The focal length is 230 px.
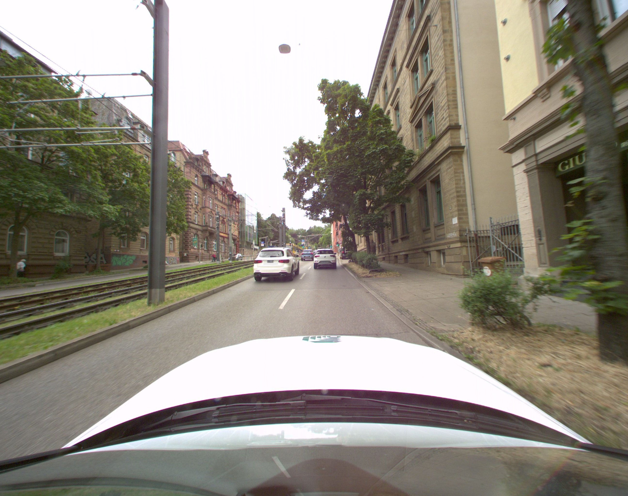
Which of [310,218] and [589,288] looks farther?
[310,218]

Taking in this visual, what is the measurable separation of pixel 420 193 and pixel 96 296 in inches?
579

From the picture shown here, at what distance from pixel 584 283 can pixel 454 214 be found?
26.4 ft

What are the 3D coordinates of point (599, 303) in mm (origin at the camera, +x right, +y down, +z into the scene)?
(2647, 533, 2215)

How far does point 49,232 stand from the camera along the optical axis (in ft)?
65.5

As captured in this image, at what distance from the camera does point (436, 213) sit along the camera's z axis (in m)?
11.5

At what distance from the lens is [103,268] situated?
21.3 metres

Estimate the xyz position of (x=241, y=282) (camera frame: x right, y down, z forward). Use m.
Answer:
(-3.53, 1.66, 10.86)

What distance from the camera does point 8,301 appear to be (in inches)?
312

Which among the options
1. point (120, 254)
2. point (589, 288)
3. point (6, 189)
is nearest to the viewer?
point (589, 288)

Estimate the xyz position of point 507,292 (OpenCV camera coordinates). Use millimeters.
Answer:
(2562, 608, 3179)

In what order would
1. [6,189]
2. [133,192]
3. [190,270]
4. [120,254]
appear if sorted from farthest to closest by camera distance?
[120,254]
[133,192]
[190,270]
[6,189]

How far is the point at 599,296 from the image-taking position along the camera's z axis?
2.26 meters

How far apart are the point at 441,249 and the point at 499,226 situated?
3.61m

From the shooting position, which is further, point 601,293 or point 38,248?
point 38,248

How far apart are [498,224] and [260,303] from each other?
784 centimetres

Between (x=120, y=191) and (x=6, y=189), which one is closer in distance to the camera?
(x=6, y=189)

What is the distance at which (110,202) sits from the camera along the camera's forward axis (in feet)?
64.9

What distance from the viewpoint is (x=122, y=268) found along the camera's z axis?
86.1 feet

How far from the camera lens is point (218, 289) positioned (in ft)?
28.8

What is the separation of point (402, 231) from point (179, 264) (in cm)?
3128

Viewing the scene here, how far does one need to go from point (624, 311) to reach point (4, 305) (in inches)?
501

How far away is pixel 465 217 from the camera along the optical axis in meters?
9.33
